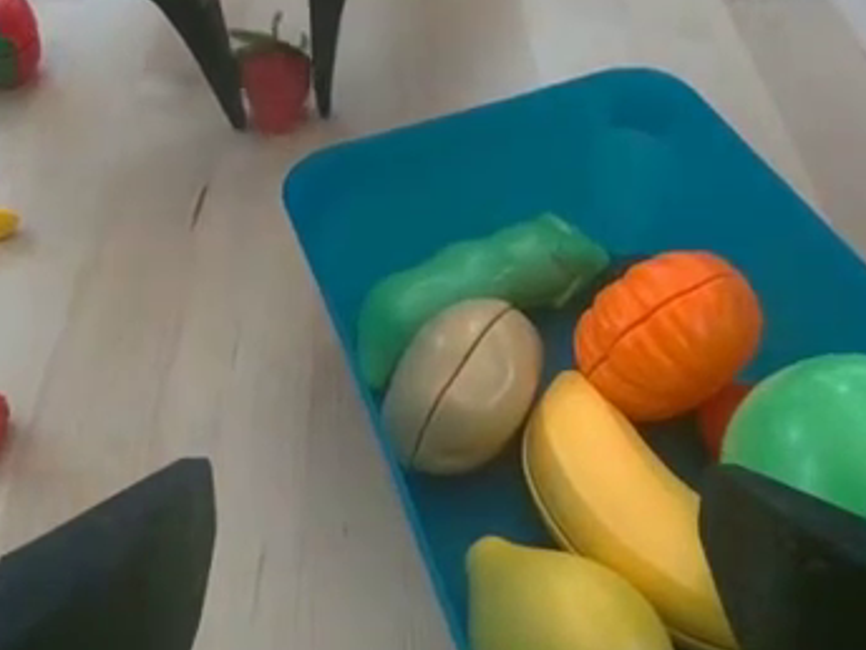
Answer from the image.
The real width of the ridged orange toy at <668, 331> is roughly 5.0 cm.
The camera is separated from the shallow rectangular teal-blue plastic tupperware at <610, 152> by 26.1 cm.
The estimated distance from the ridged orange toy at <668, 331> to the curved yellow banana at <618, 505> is 5.0 cm.
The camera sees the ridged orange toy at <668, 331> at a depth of 22.2 cm.
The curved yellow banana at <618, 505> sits 20.6 cm from the camera.
